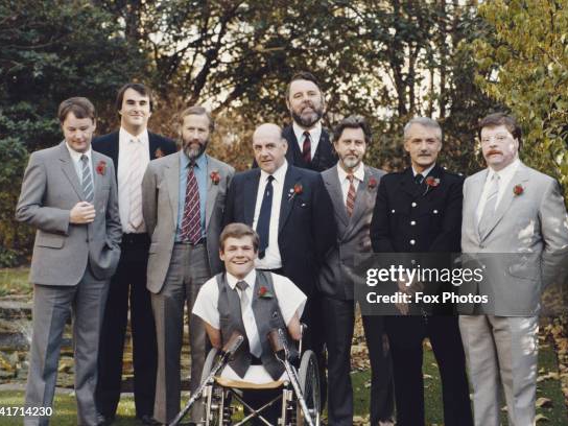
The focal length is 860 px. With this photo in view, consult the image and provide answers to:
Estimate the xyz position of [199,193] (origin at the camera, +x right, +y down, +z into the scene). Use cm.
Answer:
(-53, -12, 546)

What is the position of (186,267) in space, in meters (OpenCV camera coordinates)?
(-0.60, 0.34, 5.33)

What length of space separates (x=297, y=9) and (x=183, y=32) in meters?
2.56

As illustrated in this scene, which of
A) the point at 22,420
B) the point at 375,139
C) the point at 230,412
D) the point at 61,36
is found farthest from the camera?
the point at 61,36

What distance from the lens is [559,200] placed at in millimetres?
4565

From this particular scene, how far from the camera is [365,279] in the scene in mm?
5189

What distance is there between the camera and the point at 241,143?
14449 mm

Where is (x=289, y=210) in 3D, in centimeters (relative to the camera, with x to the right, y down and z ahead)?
(3, -2, 523)

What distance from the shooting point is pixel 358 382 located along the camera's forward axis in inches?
279

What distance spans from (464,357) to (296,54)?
38.4ft

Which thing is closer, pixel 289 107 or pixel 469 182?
pixel 469 182

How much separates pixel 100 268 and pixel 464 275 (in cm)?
215

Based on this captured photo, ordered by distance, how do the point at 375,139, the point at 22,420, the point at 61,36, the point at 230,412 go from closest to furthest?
1. the point at 230,412
2. the point at 22,420
3. the point at 375,139
4. the point at 61,36

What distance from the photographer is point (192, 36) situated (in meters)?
16.6

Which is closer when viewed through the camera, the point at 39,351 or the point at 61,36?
the point at 39,351

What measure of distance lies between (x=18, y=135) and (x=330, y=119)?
5207 millimetres

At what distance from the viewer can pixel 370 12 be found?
13.8 metres

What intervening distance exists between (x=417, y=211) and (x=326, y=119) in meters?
9.26

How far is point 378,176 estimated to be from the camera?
5.49 meters

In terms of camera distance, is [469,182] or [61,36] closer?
[469,182]

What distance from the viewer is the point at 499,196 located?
464 cm

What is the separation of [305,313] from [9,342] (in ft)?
15.2

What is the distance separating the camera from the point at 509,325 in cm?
453
